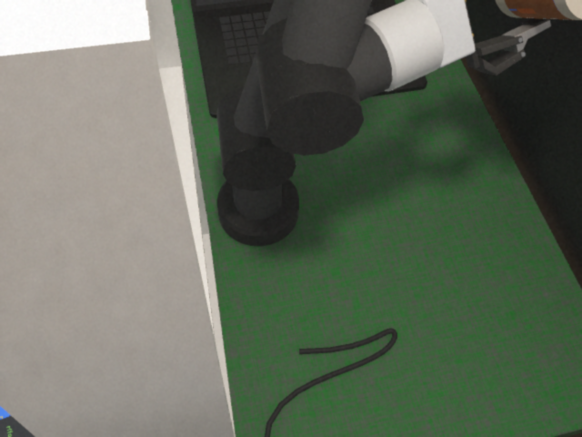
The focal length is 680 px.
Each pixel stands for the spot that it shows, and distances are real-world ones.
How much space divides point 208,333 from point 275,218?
0.47 metres

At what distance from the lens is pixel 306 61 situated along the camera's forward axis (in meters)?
0.58

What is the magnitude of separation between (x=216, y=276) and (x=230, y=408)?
0.18m

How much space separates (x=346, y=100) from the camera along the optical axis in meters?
0.58

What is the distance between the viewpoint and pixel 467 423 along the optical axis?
0.82 meters

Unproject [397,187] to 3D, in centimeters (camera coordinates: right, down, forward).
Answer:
(15.6, -4.6, 99.7)

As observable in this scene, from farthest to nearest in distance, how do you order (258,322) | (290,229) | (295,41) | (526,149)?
(526,149)
(290,229)
(258,322)
(295,41)

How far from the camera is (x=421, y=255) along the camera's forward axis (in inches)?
36.88

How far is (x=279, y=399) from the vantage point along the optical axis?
82.8 cm

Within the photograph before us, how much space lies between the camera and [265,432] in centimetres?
80.0

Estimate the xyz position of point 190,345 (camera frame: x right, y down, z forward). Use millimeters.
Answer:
(-69, 87, 470)

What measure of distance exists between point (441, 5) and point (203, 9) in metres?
0.63

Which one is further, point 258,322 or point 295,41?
point 258,322

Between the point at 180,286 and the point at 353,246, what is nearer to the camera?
the point at 180,286

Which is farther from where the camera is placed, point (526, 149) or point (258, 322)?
point (526, 149)

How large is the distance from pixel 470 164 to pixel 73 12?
84.9 centimetres

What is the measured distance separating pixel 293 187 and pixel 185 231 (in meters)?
0.61

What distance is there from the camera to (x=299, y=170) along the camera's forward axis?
100.9 cm

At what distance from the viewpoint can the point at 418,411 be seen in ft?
2.70

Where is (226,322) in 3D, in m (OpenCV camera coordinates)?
(-0.082, 0.134, 0.880)

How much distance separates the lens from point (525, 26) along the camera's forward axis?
69.5 cm

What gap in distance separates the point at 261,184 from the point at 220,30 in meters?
0.43

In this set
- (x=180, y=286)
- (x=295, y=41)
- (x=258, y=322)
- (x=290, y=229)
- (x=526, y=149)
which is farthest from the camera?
(x=526, y=149)
